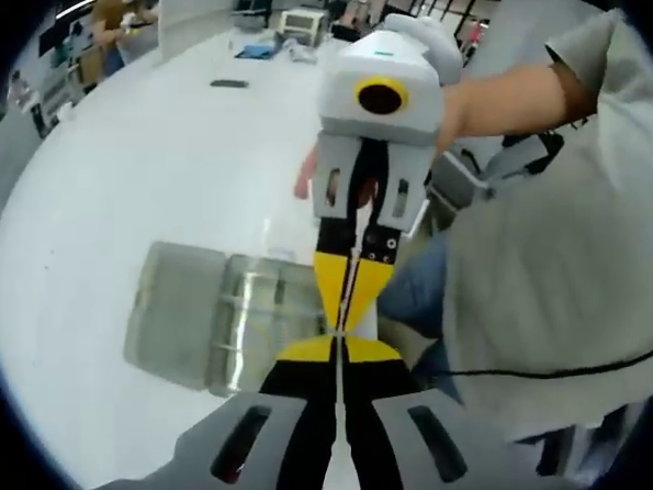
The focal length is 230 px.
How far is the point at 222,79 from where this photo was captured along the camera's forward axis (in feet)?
1.739

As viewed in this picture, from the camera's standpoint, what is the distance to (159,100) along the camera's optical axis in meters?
0.435

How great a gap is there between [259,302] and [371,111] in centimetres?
25.1

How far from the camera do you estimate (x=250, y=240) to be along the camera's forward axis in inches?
12.60

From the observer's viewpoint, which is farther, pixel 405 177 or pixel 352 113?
pixel 405 177

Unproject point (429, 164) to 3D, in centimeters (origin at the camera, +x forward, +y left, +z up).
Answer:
(13.7, -6.8, 5.3)

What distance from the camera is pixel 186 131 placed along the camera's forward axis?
394 millimetres

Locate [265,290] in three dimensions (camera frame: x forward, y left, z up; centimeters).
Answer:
(29.1, 8.0, -5.9)

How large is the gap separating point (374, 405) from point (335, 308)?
0.274ft

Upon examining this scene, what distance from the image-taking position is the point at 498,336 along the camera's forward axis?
6.52 inches

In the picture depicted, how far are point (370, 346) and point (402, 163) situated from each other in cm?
11.2

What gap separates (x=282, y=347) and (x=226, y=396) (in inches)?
3.77

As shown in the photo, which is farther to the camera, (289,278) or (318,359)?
(289,278)

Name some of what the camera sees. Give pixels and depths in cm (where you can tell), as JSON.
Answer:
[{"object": "guide fixture", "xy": [263, 314], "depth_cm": 27.6}, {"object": "white table", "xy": [138, 167]}]

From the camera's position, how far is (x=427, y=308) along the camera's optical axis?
1.247 feet

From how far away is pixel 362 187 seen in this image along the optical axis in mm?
166

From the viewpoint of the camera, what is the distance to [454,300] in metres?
0.259

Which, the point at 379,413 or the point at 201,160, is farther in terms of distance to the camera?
the point at 201,160
